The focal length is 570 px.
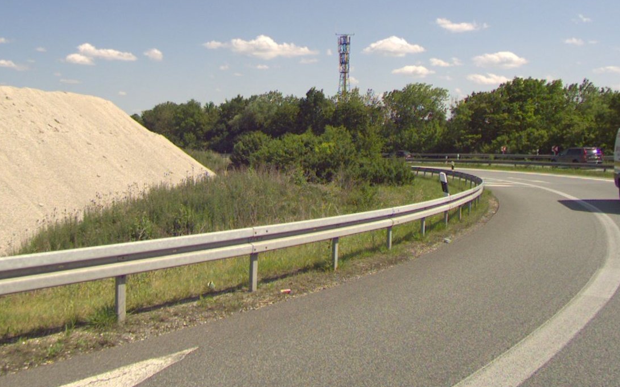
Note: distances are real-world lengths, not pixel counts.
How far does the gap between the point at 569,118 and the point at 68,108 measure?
55025 mm

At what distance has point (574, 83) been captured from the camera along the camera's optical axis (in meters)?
76.0

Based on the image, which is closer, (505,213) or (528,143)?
(505,213)

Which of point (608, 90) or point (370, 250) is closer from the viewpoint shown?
point (370, 250)

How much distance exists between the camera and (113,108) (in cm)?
4912

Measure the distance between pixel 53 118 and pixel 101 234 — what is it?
20.9m

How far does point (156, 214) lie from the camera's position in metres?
24.1

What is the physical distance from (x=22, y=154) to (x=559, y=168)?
127 feet

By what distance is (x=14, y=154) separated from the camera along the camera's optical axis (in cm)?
3169

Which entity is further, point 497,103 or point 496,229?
point 497,103

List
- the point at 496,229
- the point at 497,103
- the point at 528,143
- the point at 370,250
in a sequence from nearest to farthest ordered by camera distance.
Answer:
the point at 370,250, the point at 496,229, the point at 528,143, the point at 497,103

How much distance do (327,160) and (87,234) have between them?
70.3 feet

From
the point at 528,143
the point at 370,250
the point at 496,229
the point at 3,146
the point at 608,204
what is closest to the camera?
the point at 370,250

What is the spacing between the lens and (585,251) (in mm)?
10493

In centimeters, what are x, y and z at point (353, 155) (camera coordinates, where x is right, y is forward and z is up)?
(282, 3994, 255)

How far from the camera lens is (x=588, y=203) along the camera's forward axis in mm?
20630

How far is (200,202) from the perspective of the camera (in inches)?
973

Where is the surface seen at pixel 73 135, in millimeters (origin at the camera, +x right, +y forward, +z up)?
(-16958, 38271, 3951)

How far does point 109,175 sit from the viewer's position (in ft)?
120

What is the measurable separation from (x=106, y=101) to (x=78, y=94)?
3.63 metres

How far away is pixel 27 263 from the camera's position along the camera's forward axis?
68.7 feet

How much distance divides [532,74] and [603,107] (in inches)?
485

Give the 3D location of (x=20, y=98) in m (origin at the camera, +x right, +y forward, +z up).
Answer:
(-21.06, 38.13, 6.59)
